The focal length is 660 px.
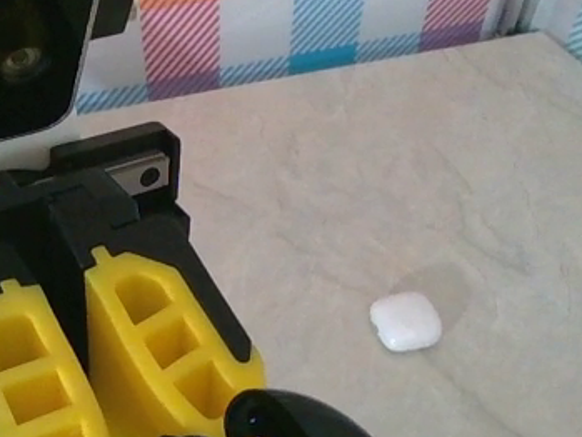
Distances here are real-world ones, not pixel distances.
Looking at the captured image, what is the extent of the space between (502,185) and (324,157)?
16.0 cm

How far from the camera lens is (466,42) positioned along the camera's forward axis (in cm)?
89.2

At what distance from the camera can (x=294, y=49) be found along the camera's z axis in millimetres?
791

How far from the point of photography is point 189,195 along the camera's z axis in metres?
0.589

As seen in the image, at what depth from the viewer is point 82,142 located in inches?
6.43

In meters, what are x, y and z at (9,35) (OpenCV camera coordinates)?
(-0.046, -0.030, 0.101)

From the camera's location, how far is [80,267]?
132 millimetres

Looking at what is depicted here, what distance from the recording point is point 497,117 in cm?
70.0

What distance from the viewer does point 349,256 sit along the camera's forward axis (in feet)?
1.802

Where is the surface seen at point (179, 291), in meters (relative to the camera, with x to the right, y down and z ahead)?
(-0.024, 0.015, 0.137)

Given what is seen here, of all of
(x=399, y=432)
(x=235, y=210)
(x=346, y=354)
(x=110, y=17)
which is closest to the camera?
(x=110, y=17)

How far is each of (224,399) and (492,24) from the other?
844 mm

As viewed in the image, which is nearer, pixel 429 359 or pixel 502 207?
pixel 429 359

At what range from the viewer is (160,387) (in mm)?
123

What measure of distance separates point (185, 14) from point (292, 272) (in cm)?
33.4

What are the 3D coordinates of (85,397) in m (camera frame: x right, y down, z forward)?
(-0.038, 0.033, 0.116)

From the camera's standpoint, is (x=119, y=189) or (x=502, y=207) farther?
(x=502, y=207)

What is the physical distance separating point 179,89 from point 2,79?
2.206ft

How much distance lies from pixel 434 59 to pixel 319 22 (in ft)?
0.447

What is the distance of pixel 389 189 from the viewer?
2.005 ft

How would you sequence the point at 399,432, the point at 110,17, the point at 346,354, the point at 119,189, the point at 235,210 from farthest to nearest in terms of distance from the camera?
the point at 235,210 → the point at 346,354 → the point at 399,432 → the point at 119,189 → the point at 110,17

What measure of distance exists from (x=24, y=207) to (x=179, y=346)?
0.150 ft

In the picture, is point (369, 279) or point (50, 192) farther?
point (369, 279)
